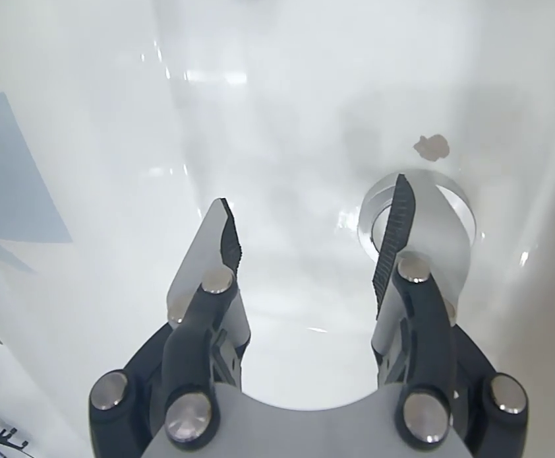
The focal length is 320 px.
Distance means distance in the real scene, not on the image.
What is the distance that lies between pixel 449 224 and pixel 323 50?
0.084 metres

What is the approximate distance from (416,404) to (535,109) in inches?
4.48

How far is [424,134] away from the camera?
0.123 metres

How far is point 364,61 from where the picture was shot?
0.378 ft

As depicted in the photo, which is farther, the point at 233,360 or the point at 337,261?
the point at 337,261

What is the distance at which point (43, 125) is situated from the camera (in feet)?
0.639

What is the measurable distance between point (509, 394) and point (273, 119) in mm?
128

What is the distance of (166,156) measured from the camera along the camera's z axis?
0.178 metres

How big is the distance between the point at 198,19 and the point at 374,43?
77mm

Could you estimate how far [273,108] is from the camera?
14.1 cm

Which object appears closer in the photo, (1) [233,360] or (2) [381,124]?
(1) [233,360]

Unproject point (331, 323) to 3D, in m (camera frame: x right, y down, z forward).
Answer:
(0.034, 0.060, 0.210)

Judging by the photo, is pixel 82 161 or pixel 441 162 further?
pixel 82 161

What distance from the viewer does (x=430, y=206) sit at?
9.4 centimetres

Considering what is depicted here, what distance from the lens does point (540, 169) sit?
4.44 inches

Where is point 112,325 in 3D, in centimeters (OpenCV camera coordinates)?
(-13.8, 8.0, 29.9)

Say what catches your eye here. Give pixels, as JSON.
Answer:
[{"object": "ring", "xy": [366, 217]}]

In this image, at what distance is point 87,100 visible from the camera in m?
0.174
